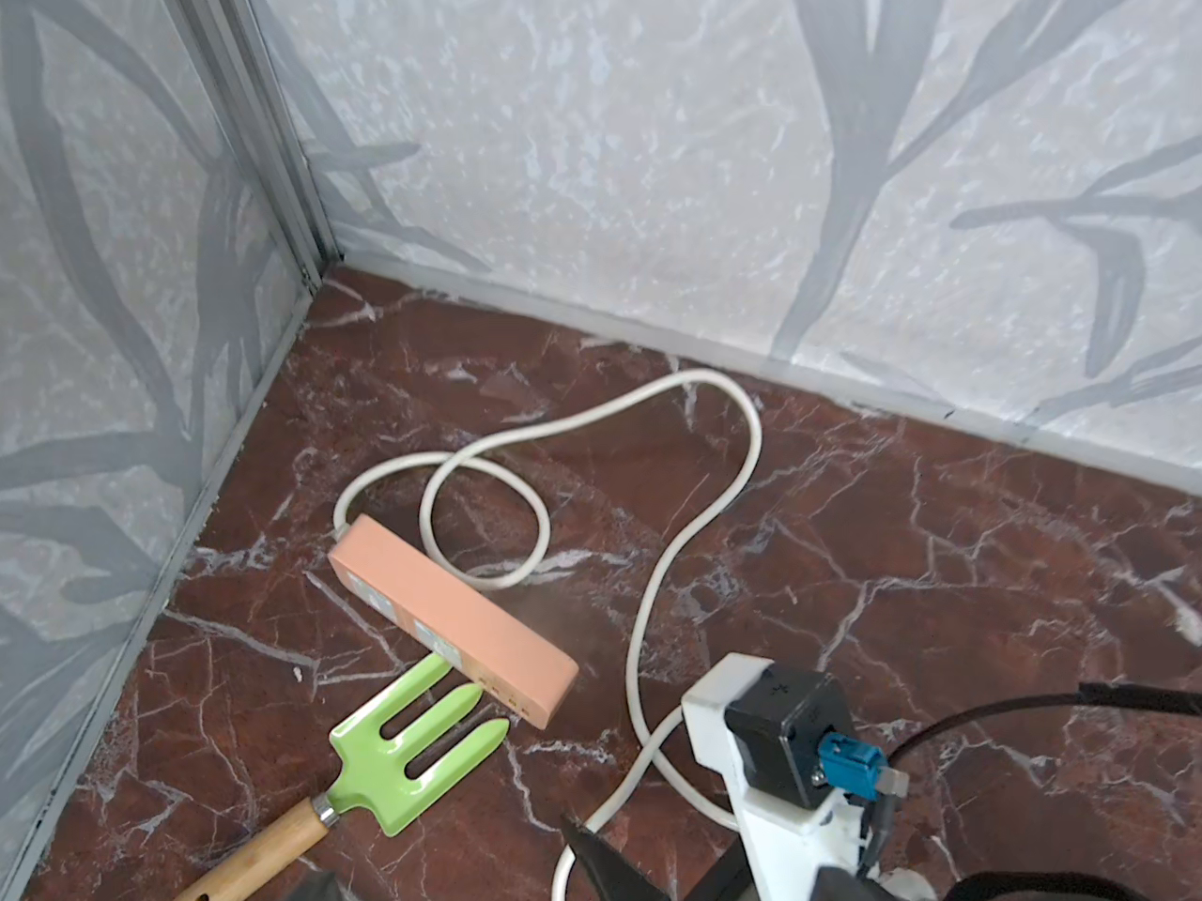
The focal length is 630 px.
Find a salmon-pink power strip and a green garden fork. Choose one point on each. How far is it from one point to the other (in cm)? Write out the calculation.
Salmon-pink power strip: pixel (525, 671), depth ≈ 34.9 cm
Green garden fork: pixel (375, 785), depth ≈ 36.6 cm
Difference in the image plane ≈ 11.0 cm
Depth difference = 36.6 - 34.9 = 1.7 cm
Straight-line distance = √(difference in the image plane² + depth difference²) = √(11.0² + 1.7²) = 11.1 cm
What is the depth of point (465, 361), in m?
0.476
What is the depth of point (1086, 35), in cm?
29.1
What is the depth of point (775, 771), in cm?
19.6
